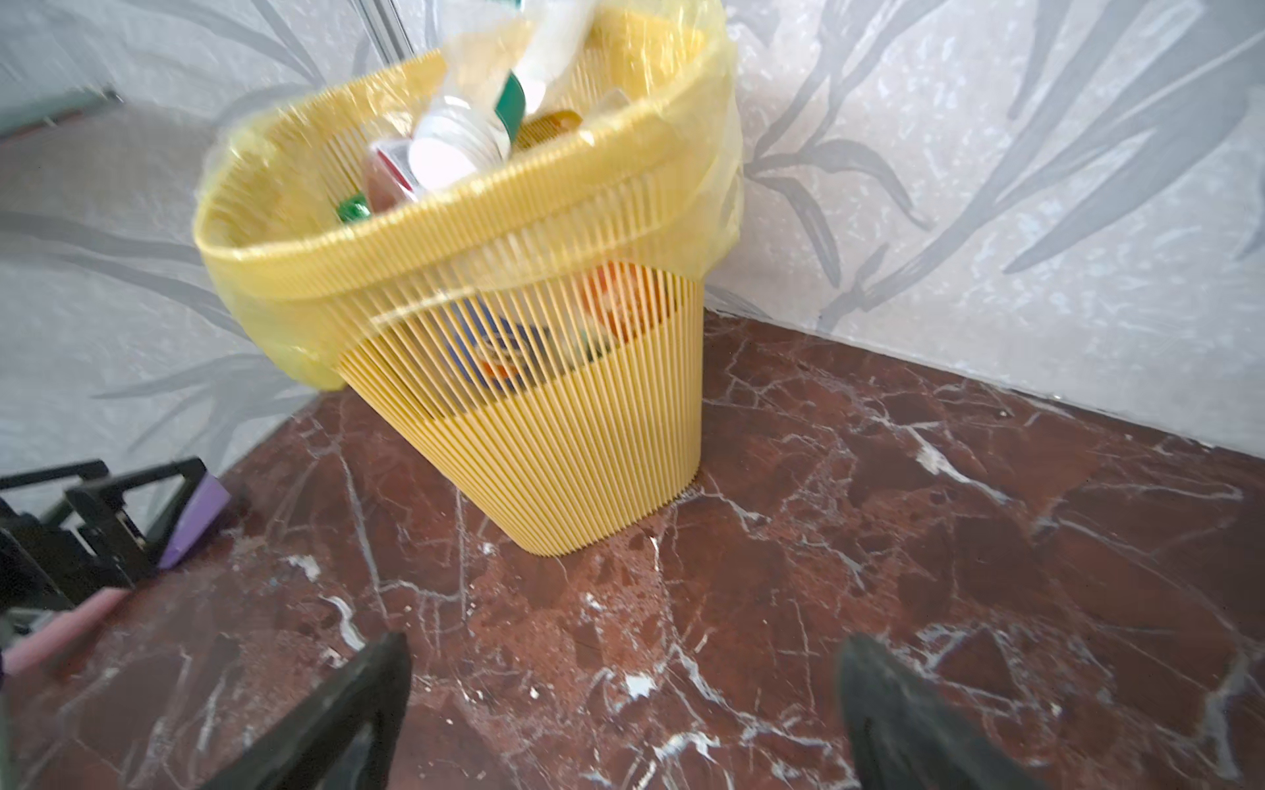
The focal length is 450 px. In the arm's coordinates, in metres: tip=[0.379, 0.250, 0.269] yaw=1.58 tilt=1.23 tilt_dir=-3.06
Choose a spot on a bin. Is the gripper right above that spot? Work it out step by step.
Bin: pixel (503, 308)
Spot straight below the gripper: (694, 780)
Offset right in the image ~ -0.047 m
Offset up in the image ~ 0.125 m
Image right, in the arm's axes = (cos(yaw), sin(yaw)) = (cos(1.58), sin(1.58)) = (-0.009, 1.000)
Image up, in the arm's axes = (-sin(yaw), cos(yaw)) = (-1.000, -0.009)
Move = offset right * image right + offset up * image up = -0.047 * (-0.009, 1.000) + 0.125 * (-1.000, -0.009) = (-0.125, -0.048) m
New position = tip + move = (0.379, 0.250) + (-0.125, -0.048) = (0.254, 0.202) m
Length of the move = sqrt((-0.125)**2 + (-0.048)**2) = 0.134 m
Lined up (within 0.02 m)? 0.134 >= 0.02, so no
